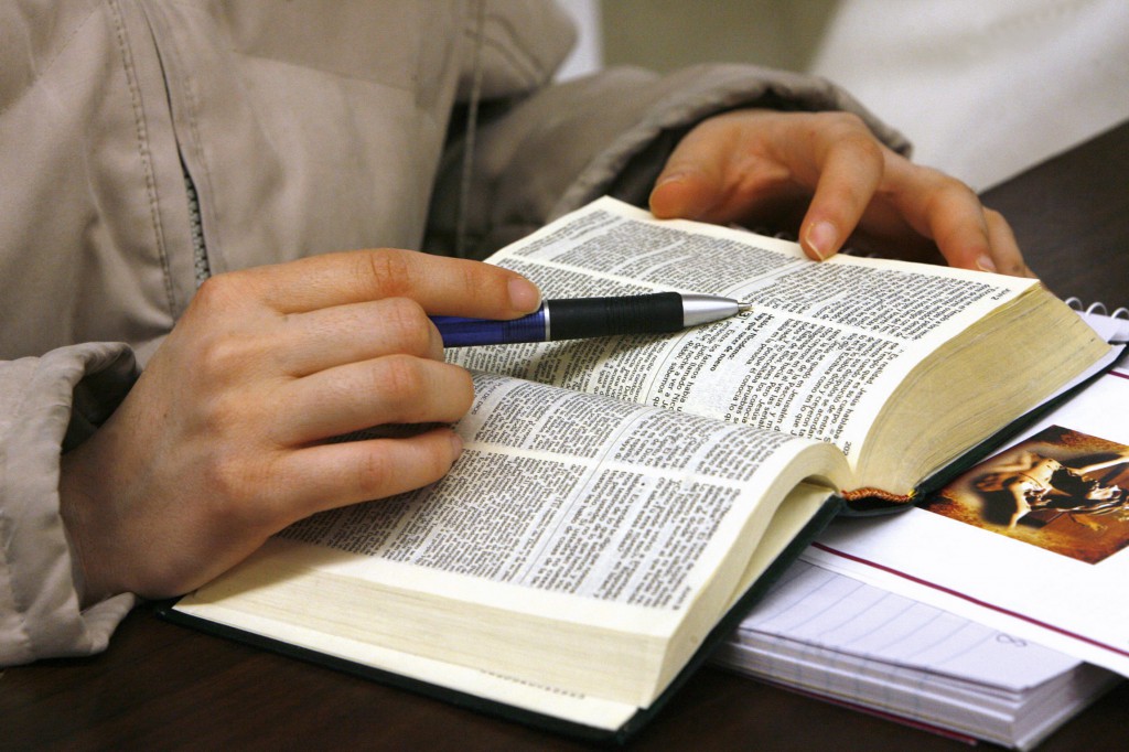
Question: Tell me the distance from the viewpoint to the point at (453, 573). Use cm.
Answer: 40.8

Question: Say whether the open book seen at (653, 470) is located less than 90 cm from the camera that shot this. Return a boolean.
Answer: True

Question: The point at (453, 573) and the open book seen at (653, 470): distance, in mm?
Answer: 63

